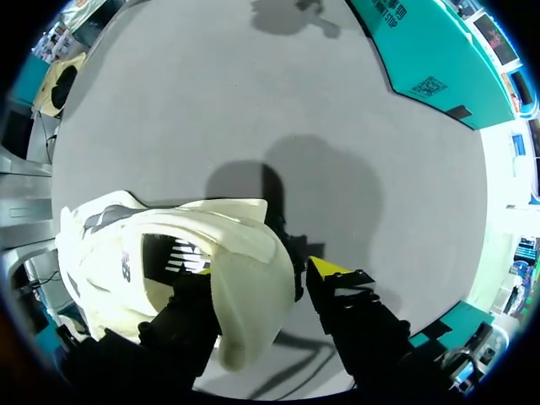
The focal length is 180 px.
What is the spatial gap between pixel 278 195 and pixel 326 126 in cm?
8.2

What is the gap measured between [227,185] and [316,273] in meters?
0.108

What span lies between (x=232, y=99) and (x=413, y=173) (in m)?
0.220

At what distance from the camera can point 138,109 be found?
0.493 feet

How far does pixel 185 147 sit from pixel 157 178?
0.142 feet

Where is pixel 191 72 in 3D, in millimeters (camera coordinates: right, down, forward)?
(-94, -140, 153)

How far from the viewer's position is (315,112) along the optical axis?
0.524 feet

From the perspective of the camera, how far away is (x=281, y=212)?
159 millimetres

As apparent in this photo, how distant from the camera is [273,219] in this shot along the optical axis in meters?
0.159

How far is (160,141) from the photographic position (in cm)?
15.3

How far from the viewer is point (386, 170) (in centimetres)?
16.3

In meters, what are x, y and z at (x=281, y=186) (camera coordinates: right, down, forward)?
(0.007, -0.007, 0.159)

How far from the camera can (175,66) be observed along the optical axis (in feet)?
0.498

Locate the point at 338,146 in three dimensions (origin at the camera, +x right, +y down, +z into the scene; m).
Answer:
(0.063, -0.046, 0.161)

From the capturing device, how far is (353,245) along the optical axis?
162mm

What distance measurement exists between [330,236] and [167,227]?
138 mm

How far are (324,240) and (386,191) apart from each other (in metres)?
0.086

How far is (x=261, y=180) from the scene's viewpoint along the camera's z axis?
0.519 ft
